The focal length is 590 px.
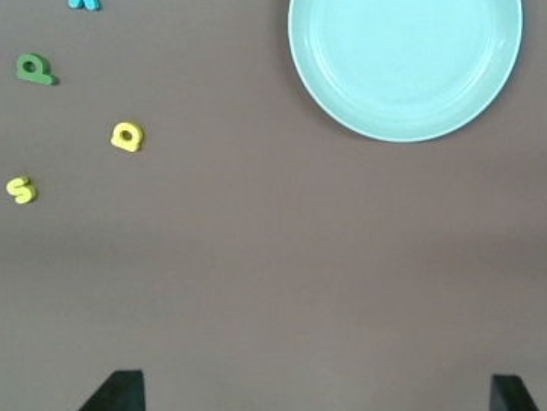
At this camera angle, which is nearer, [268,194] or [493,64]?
[493,64]

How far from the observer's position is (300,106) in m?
0.542

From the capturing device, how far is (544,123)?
20.13 inches

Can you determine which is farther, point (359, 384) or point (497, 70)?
point (359, 384)

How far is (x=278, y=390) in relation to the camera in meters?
0.646

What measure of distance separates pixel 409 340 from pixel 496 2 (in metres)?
0.344

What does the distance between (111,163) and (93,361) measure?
22.3 centimetres

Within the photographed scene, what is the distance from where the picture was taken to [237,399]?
65.6 cm

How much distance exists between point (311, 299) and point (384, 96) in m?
0.220

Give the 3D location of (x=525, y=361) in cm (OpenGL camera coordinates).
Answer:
(26.4, -16.5, -59.3)

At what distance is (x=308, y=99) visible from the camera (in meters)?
0.538

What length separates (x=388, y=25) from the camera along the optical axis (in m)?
0.500

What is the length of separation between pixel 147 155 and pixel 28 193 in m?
0.122

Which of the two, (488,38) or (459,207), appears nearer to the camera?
(488,38)

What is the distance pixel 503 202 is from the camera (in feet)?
1.777

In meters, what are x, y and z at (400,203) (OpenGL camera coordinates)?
(0.123, 0.001, -0.558)

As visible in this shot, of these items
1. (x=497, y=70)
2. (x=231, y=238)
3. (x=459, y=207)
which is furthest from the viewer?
(x=231, y=238)

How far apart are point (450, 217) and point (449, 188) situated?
0.097 feet

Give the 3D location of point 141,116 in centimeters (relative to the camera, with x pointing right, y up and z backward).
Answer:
(-12.1, 8.4, -56.7)

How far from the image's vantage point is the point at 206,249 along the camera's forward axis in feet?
1.979

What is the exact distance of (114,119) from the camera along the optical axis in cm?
57.2

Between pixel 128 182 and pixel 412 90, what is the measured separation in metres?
0.286

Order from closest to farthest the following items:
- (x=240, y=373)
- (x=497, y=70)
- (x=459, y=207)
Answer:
1. (x=497, y=70)
2. (x=459, y=207)
3. (x=240, y=373)
